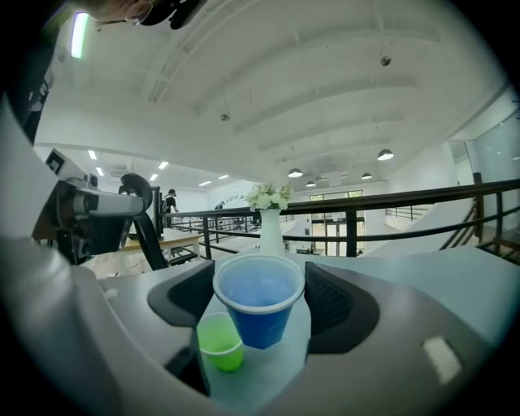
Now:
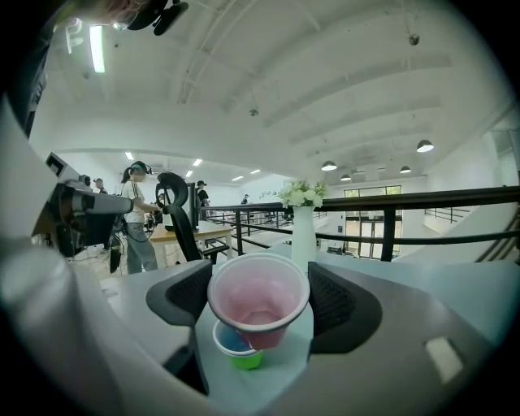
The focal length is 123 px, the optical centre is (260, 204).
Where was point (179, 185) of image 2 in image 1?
[143, 189]
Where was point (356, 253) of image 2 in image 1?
[323, 254]
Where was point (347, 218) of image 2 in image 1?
[313, 221]
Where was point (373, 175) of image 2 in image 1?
[336, 182]
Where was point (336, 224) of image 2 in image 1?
[303, 227]
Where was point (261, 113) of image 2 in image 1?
[231, 118]
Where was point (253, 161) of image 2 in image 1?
[220, 165]
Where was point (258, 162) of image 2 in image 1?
[226, 167]
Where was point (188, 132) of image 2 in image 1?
[155, 132]
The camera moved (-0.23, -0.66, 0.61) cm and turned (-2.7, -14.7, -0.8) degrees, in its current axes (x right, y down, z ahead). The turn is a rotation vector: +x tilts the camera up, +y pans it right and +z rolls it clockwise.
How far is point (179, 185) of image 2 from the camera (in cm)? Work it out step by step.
In image 1: (143, 189)
Lens distortion: too large to triangulate
Depth ≈ 48.0 cm
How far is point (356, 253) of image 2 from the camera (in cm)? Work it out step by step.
In image 1: (323, 254)
Lens distortion: too large to triangulate
Depth ≈ 598.5 cm
